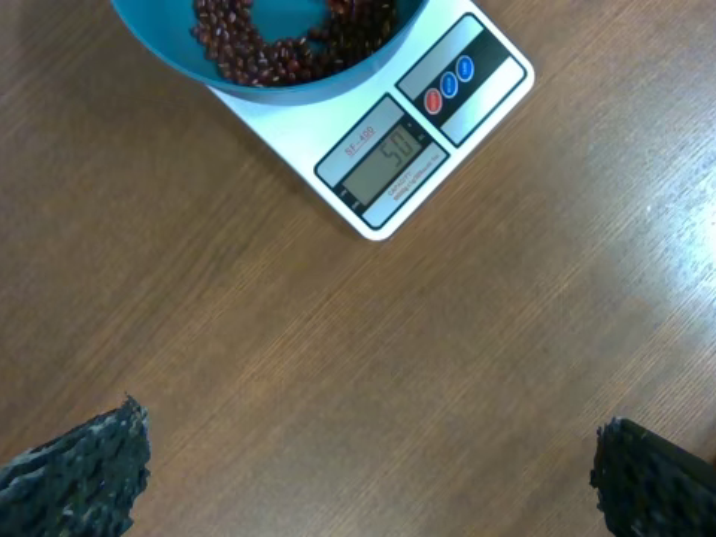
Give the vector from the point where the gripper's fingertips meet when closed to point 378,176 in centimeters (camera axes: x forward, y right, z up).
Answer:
(20.7, 0.9, 9.1)

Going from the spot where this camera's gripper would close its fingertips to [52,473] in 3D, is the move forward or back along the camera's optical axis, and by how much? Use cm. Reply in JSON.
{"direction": "back", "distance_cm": 2.4}

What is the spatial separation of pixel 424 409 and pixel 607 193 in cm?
18.7

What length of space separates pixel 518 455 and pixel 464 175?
0.186m

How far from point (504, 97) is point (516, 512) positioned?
26.6cm

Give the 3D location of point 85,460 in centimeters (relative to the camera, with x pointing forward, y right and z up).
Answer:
(7.8, -4.3, -3.0)

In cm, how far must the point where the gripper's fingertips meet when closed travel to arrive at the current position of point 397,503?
24.5

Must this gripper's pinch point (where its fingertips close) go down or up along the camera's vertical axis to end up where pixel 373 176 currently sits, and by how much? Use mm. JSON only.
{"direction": "up", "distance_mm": 91}

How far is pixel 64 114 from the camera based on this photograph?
1.094ft

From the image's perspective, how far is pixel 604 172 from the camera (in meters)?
0.313

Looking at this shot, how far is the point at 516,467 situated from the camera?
30.7 centimetres

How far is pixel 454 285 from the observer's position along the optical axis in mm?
314

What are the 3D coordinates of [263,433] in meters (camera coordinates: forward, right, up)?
(0.316, -0.061, -0.107)

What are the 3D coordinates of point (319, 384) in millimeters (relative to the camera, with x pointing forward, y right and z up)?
(315, -24, -75)

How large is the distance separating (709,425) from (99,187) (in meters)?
0.432

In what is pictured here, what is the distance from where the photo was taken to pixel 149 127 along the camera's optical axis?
0.330 m

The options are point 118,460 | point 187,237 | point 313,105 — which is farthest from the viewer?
point 187,237

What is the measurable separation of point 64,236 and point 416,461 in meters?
0.275

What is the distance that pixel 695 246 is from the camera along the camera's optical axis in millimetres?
308

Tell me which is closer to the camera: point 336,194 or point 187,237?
point 336,194

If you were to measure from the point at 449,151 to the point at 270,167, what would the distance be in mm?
118

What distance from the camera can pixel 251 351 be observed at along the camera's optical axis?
0.318 m

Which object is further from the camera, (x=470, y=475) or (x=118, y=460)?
(x=470, y=475)

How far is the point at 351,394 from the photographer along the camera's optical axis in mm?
314

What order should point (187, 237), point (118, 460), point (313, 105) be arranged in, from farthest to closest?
point (187, 237), point (313, 105), point (118, 460)

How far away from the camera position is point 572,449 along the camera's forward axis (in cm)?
30.6
